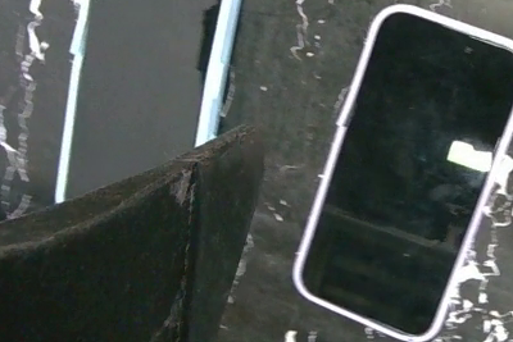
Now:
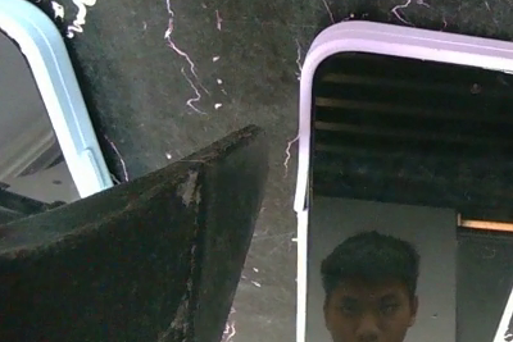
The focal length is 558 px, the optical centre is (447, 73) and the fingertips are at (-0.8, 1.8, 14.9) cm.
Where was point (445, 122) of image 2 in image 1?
[446, 73]
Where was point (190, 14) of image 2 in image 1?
out of view
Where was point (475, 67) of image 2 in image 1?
[470, 35]
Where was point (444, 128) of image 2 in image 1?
[444, 77]
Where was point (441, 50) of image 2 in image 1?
[453, 23]
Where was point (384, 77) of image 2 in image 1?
[417, 35]
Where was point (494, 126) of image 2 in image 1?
[475, 80]
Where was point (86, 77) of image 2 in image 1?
[241, 22]
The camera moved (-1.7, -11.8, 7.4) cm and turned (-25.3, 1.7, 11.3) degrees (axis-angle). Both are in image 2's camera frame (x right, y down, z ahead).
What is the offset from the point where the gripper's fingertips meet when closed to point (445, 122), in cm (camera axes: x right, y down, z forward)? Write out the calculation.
Same point in image 1: (446, 73)
Lens distortion: small
With the camera's turn undone = (446, 73) rotated by (25.3, -1.7, -11.3) degrees = (402, -187)
Shift in y = -187 - 122 = -309 px
Pixels from centre = -187 - 73 = -260 px
Depth = (focal length * move down - pixels from centre * move ahead) / shift = (558 * (-11.8) - (-260) * 7.4) / (-309) = (-6584.4 - (-1924)) / (-309) = -4660.4 / (-309) = 15.1 cm
Right of the camera = (x - centre x) * depth / focal length = (445 - 447) * 15.1 / 558 = -0.1 cm
Down from the camera = (y - centre y) * depth / focal length = (122 - 73) * 15.1 / 558 = 1.3 cm
From the fingertips = (right, down, depth) - fingertips = (-0.1, 1.3, 15.1) - (-0.8, 1.8, 14.9) = (0.7, -0.5, 0.2) cm
Between the fingers? yes
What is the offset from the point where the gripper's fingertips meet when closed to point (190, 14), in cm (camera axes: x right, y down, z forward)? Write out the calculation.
Same point in image 1: out of view, so can't triangulate
Depth ~ 14.9 cm
Right of the camera = (x - centre x) * depth / focal length = (190 - 447) * 14.9 / 558 = -6.9 cm
Down from the camera = (y - centre y) * depth / focal length = (14 - 73) * 14.9 / 558 = -1.6 cm
From the fingertips = (right, down, depth) - fingertips = (-6.9, -1.6, 14.9) - (-0.8, 1.8, 14.9) = (-6.1, -3.4, 0.0) cm
Between the fingers? no
